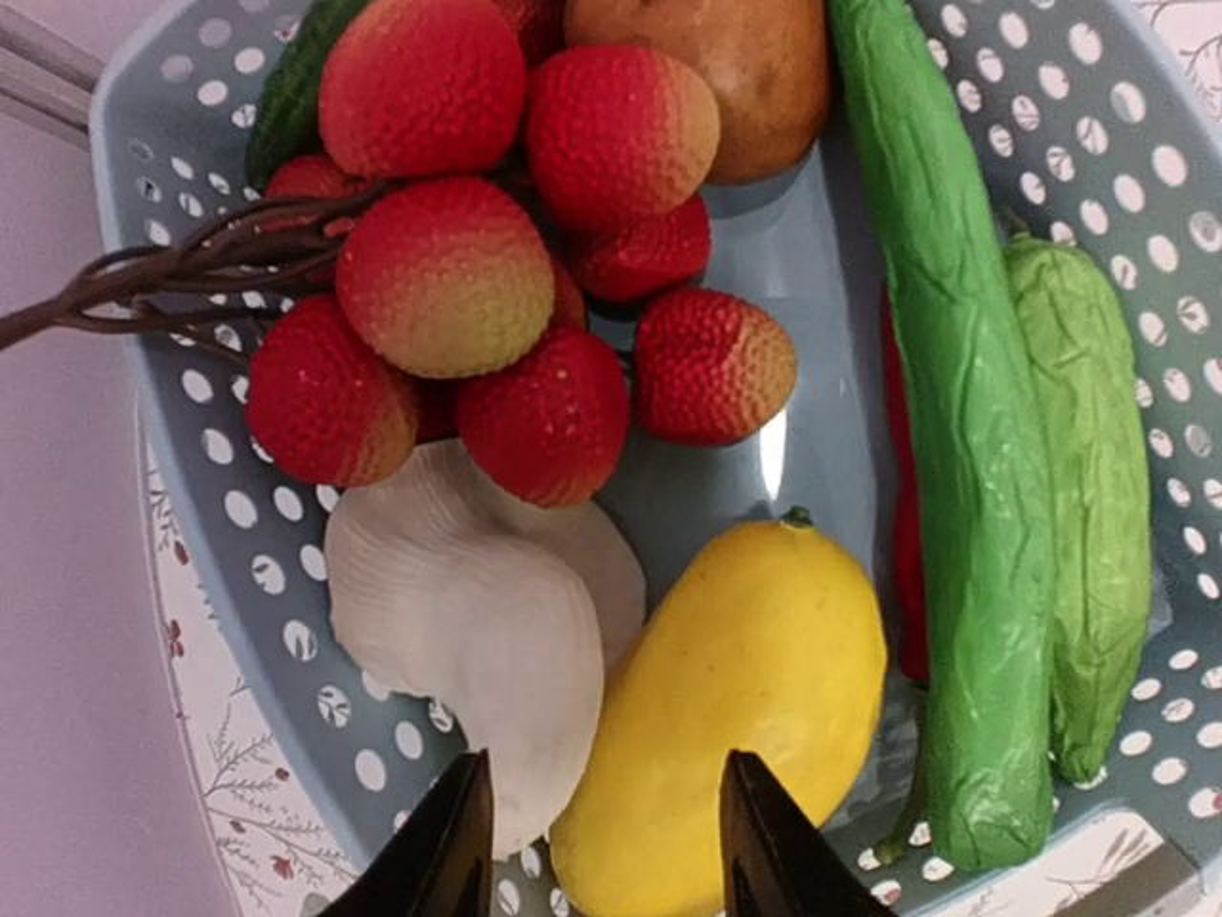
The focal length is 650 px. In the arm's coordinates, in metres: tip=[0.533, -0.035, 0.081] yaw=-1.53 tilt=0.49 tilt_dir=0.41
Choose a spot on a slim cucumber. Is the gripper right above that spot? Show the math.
Slim cucumber: at (287, 123)
Going straight down, the gripper lands at: (631, 723)
Offset right in the image: about -0.093 m
Offset up in the image: about 0.141 m
Image right, in the arm's axes = (cos(yaw), sin(yaw)) = (cos(-1.53), sin(-1.53)) = (0.041, -0.999)
Image up, in the arm's axes = (-sin(yaw), cos(yaw)) = (0.999, 0.041)
Move = offset right * image right + offset up * image up = -0.093 * (0.041, -0.999) + 0.141 * (0.999, 0.041) = (0.137, 0.099) m
New position = tip + move = (0.533, -0.035) + (0.137, 0.099) = (0.670, 0.064) m
Length of the move = sqrt(0.137^2 + 0.099^2) = 0.169 m
Lined up (within 0.02 m)? 0.169 >= 0.02, so no
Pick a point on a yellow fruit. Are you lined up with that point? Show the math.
Yellow fruit: at (760, 654)
Going straight down, the gripper lands at: (631, 723)
Offset right in the image: about 0.024 m
Offset up in the image: about 0.016 m
Image right, in the arm's axes = (cos(yaw), sin(yaw)) = (cos(-1.53), sin(-1.53)) = (0.041, -0.999)
Image up, in the arm's axes = (-sin(yaw), cos(yaw)) = (0.999, 0.041)
Move = offset right * image right + offset up * image up = 0.024 * (0.041, -0.999) + 0.016 * (0.999, 0.041) = (0.017, -0.023) m
New position = tip + move = (0.533, -0.035) + (0.017, -0.023) = (0.550, -0.058) m
Length of the move = sqrt(0.017^2 + (-0.023)^2) = 0.029 m
Lined up (within 0.02 m)? 0.029 >= 0.02, so no
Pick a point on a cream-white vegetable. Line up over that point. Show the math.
Cream-white vegetable: at (464, 616)
Going straight down, the gripper lands at: (631, 723)
Offset right in the image: about -0.031 m
Offset up in the image: about 0.020 m
Image right, in the arm's axes = (cos(yaw), sin(yaw)) = (cos(-1.53), sin(-1.53)) = (0.041, -0.999)
Image up, in the arm's axes = (-sin(yaw), cos(yaw)) = (0.999, 0.041)
Move = offset right * image right + offset up * image up = -0.031 * (0.041, -0.999) + 0.020 * (0.999, 0.041) = (0.019, 0.032) m
New position = tip + move = (0.533, -0.035) + (0.019, 0.032) = (0.552, -0.003) m
Length of the move = sqrt(0.019^2 + 0.032^2) = 0.037 m
Lined up already (within 0.02 m)? 0.037 >= 0.02, so no
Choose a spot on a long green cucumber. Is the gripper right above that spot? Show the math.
Long green cucumber: at (1079, 344)
Going straight down, the gripper lands at: (631, 723)
Offset right in the image: about 0.098 m
Offset up in the image: about 0.074 m
Image right, in the arm's axes = (cos(yaw), sin(yaw)) = (cos(-1.53), sin(-1.53)) = (0.041, -0.999)
Image up, in the arm's axes = (-sin(yaw), cos(yaw)) = (0.999, 0.041)
Move = offset right * image right + offset up * image up = 0.098 * (0.041, -0.999) + 0.074 * (0.999, 0.041) = (0.078, -0.095) m
New position = tip + move = (0.533, -0.035) + (0.078, -0.095) = (0.611, -0.130) m
Length of the move = sqrt(0.078^2 + (-0.095)^2) = 0.123 m
Lined up (within 0.02 m)? 0.123 >= 0.02, so no
